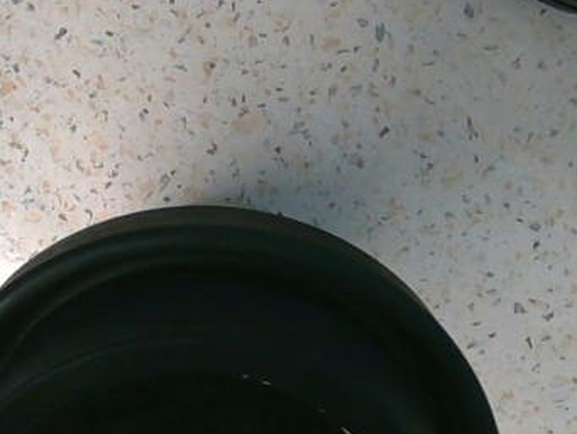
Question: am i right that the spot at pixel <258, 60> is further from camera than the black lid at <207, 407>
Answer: Yes

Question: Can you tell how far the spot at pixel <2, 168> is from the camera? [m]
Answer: Somewhere near 0.203 metres.

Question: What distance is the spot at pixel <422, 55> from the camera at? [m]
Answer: The camera is 0.208 metres from the spot at pixel <422, 55>.

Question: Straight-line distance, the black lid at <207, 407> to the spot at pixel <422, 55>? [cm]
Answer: Close to 15.8 centimetres.

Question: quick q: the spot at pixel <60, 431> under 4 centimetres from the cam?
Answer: No

